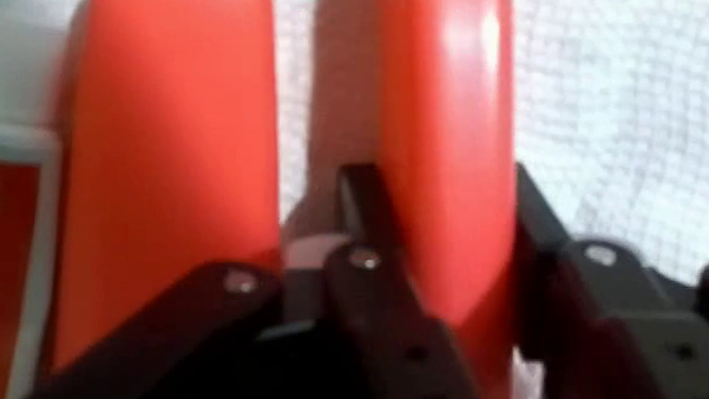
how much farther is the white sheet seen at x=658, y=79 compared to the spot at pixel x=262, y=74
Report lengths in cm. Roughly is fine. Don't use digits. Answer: Four centimetres
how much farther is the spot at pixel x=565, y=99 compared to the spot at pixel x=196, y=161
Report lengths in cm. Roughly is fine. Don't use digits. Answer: Four centimetres
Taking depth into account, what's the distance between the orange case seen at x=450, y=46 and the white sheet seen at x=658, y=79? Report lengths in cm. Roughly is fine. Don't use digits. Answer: Eight centimetres
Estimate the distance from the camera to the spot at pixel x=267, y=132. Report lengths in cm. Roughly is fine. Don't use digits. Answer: Fifteen centimetres
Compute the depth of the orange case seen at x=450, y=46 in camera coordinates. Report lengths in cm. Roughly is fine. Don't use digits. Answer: Fourteen centimetres
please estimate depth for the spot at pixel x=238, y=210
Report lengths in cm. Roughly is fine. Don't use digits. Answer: Fifteen centimetres
